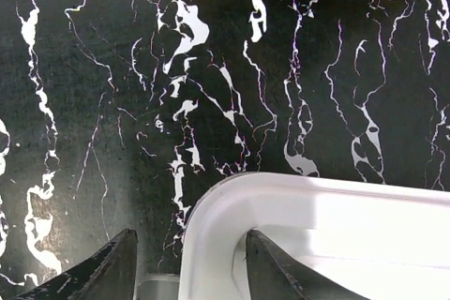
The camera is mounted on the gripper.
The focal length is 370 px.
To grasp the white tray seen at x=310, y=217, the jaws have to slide right.
